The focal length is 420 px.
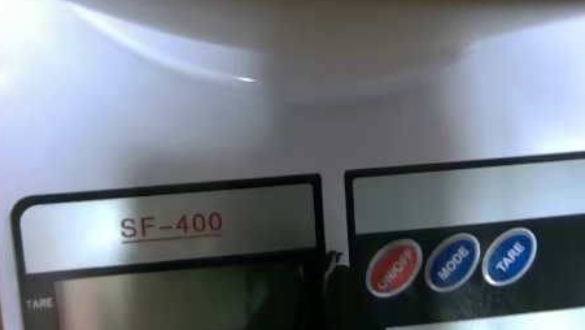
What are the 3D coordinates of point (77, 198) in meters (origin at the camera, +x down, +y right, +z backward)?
(0.007, -0.048, -0.097)

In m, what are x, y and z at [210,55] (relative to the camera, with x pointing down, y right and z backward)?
(-0.026, -0.019, -0.100)

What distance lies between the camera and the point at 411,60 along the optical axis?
0.100 metres

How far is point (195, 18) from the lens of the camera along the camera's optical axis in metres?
0.101

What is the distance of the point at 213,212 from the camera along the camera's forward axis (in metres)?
0.098

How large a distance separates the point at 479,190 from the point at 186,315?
0.246 feet

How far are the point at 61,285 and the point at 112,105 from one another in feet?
0.137

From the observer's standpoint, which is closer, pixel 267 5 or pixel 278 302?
pixel 278 302

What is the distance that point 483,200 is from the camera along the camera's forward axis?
3.92 inches

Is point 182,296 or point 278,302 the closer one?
point 278,302

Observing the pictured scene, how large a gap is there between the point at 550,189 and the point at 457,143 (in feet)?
0.086

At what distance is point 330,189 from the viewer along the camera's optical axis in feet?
0.322

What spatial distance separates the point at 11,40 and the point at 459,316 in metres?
0.124

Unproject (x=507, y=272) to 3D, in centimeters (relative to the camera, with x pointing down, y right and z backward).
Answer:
(2.6, 5.3, -10.1)

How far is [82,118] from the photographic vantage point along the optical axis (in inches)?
3.84

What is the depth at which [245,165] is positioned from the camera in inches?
3.84

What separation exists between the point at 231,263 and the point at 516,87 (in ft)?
0.263

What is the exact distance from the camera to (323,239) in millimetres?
99

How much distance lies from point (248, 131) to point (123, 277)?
0.142 feet

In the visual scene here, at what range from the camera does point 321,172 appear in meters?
0.098

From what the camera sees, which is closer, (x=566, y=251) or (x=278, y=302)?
(x=278, y=302)
